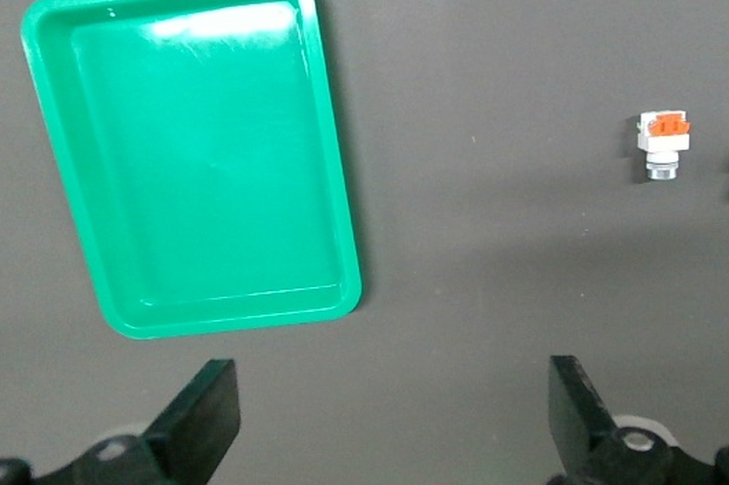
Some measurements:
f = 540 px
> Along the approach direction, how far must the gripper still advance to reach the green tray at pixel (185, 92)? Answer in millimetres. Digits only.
352
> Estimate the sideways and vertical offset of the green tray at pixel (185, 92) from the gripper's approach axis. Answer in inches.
8.8 to the left / 5.0 up
